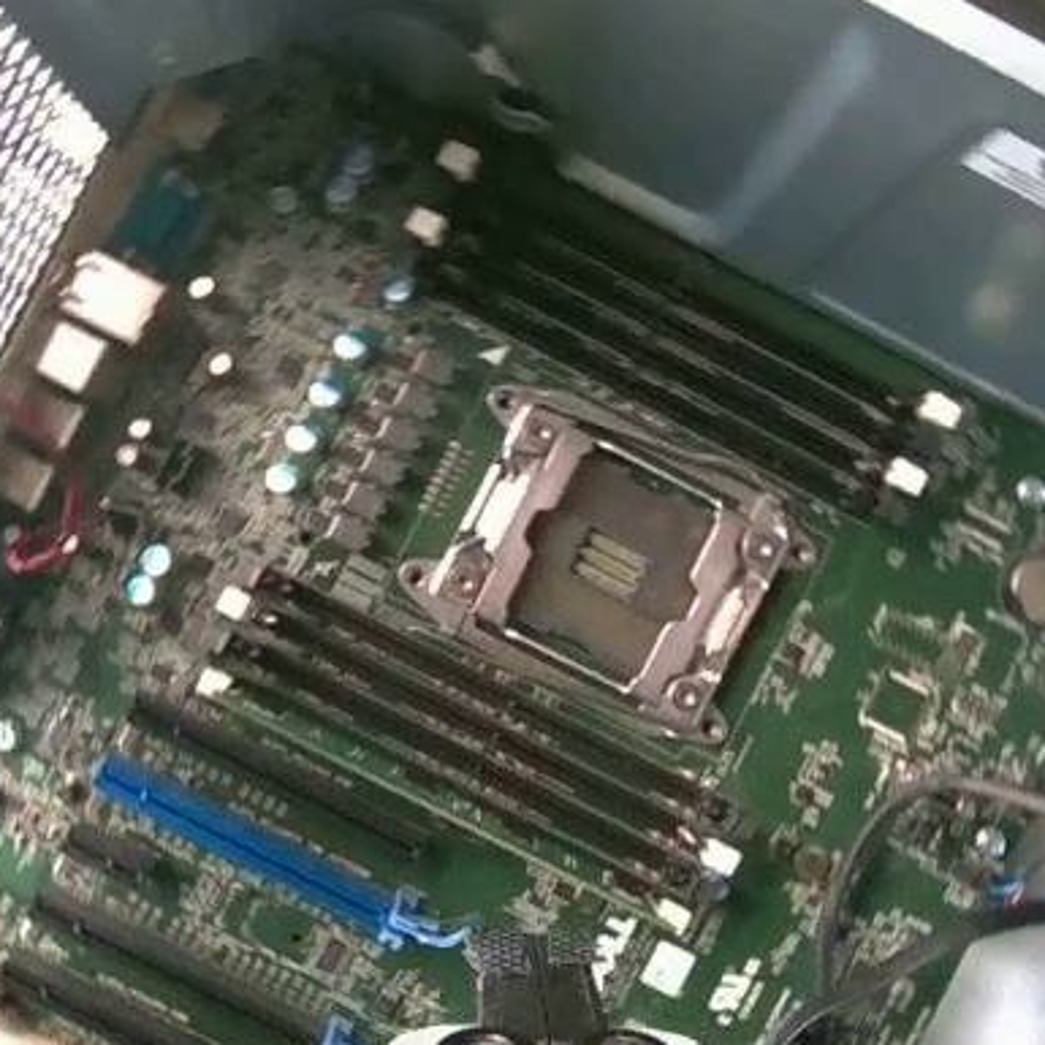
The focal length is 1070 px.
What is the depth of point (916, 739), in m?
0.308
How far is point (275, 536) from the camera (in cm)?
30.6
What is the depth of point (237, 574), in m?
0.286
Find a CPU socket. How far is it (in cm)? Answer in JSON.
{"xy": [612, 563], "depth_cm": 30.6}
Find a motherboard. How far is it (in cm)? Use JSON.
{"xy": [527, 576], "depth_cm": 30.4}
